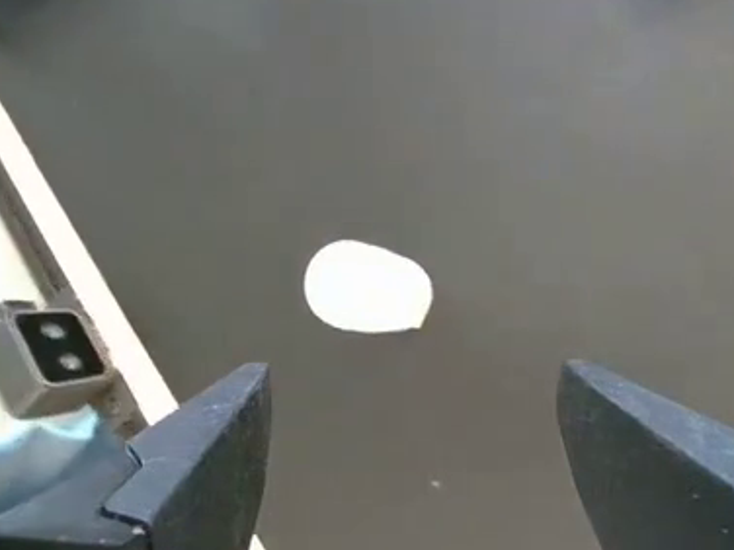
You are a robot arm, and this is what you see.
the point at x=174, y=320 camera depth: 32 centimeters
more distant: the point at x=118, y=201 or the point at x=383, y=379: the point at x=118, y=201
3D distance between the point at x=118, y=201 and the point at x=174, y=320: 7 centimeters
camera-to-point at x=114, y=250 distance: 34 centimeters
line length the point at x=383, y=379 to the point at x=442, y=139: 11 centimeters
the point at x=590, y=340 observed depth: 26 centimeters
